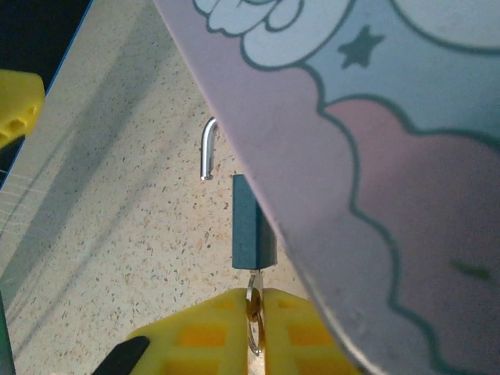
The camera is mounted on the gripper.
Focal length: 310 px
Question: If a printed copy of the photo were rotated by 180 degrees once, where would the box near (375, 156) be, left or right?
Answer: left

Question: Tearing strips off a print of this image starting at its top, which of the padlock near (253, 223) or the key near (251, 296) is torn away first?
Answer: the padlock

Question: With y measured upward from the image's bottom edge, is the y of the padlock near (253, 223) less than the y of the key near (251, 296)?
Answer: no

